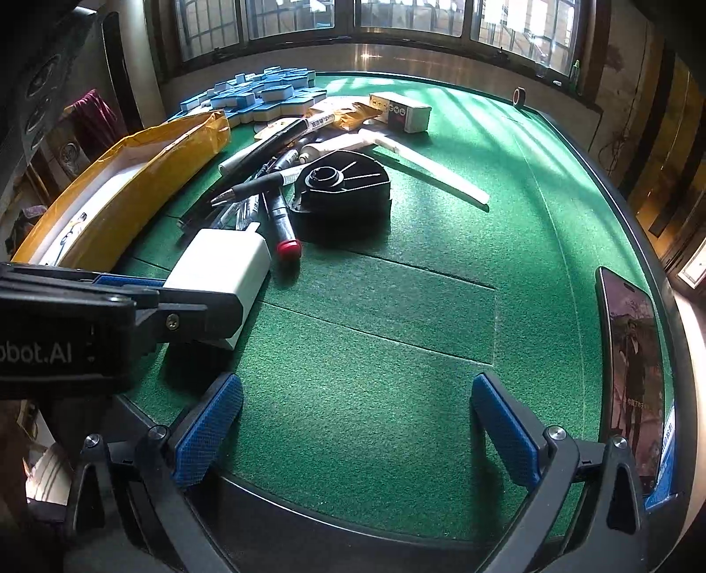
Is pixel (449, 312) more distant from the camera than 100 millimeters?

yep

From the camera's viewpoint, is pixel (523, 130) closer in than the charger block at (225, 265)?

nope

Pixel (555, 201) is how far from the camera, in millimeters?

203

I'd like the distance from the camera to pixel (384, 241). [millimeters]

163

Which has the larger depth value, pixel (306, 422) or pixel (248, 217)?

pixel (248, 217)

Pixel (132, 396) is how far from the charger block at (225, 265), in millimeters?

93

What is the Euclidean distance between pixel (449, 312) and pixel (248, 217), in millimeters?

137

